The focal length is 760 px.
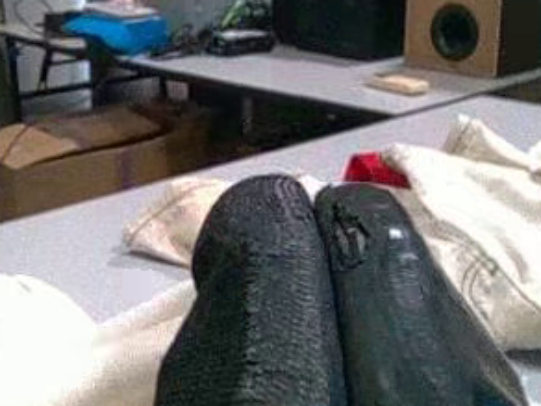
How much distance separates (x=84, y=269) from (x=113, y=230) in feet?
0.268

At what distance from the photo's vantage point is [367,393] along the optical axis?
0.206ft

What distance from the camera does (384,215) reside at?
8.3 centimetres

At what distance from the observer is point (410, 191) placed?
2.159ft

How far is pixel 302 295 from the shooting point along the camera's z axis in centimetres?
7.0

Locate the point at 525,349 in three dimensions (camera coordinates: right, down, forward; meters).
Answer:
(0.178, 0.102, 0.539)

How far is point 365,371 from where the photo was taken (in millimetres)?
64

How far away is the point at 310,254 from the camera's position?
7.6 centimetres

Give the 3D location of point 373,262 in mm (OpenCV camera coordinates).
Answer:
(10, 6, 75)

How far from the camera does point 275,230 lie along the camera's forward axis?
0.258ft

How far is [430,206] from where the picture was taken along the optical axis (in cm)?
60.7

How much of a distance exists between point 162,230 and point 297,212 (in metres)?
0.599

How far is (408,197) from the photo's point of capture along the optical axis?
0.653 m

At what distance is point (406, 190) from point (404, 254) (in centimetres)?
60.8

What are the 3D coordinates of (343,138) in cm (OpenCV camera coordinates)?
(9.6, -8.6, 100.1)
